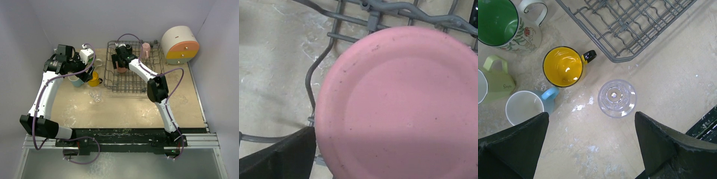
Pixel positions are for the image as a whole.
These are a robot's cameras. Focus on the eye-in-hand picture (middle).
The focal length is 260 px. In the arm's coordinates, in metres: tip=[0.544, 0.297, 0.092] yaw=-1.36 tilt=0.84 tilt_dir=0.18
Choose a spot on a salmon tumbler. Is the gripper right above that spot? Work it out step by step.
Salmon tumbler: pixel (408, 117)
Spot straight below the gripper: (390, 131)
Gap right in the picture ≈ 0.006 m
Gap up in the picture ≈ 0.013 m
Picture right, in the arm's axes = (cos(yaw), sin(yaw)) = (cos(-1.36), sin(-1.36)) = (0.209, -0.978)
Picture up, in the arm's axes = (-sin(yaw), cos(yaw)) = (0.978, 0.209)
Move = gap right × picture right + gap up × picture up = 0.006 × (0.209, -0.978) + 0.013 × (0.978, 0.209) = (0.014, -0.003) m
Goal = tip + move = (0.544, 0.297) + (0.014, -0.003) = (0.558, 0.294) m
Distance to move = √(0.014² + (-0.003)²) = 0.014 m
Lined up (within 0.02 m)? 0.014 < 0.02, so yes
